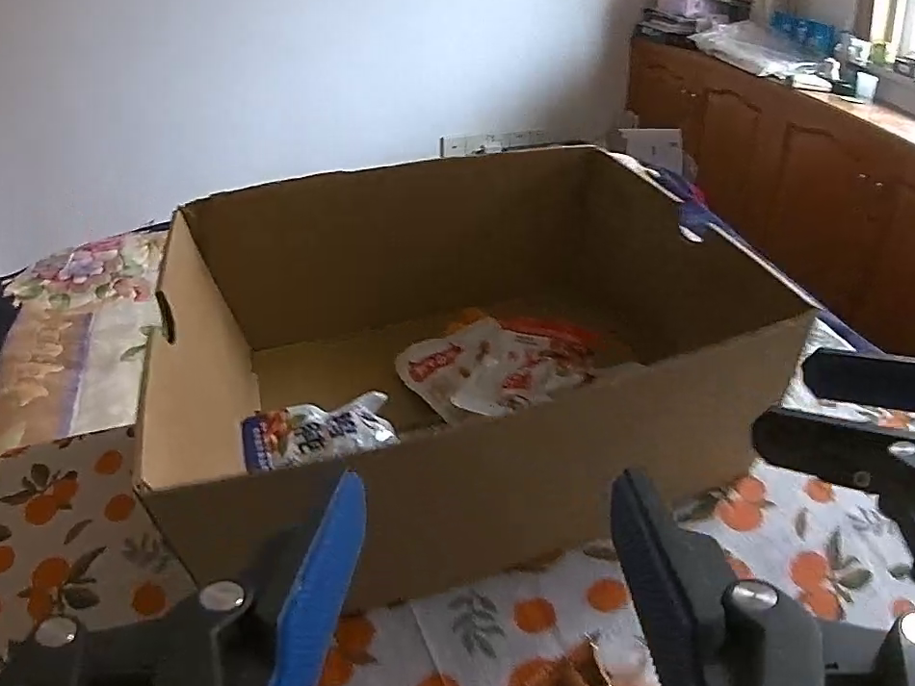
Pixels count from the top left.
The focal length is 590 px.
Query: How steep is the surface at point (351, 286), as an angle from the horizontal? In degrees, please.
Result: ~88°
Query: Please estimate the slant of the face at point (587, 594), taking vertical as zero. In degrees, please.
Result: ~90°
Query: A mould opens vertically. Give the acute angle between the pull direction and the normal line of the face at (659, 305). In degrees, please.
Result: ~86°
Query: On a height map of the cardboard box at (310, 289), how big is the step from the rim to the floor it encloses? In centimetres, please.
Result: ~11.9 centimeters
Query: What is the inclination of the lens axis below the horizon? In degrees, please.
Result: ~38°
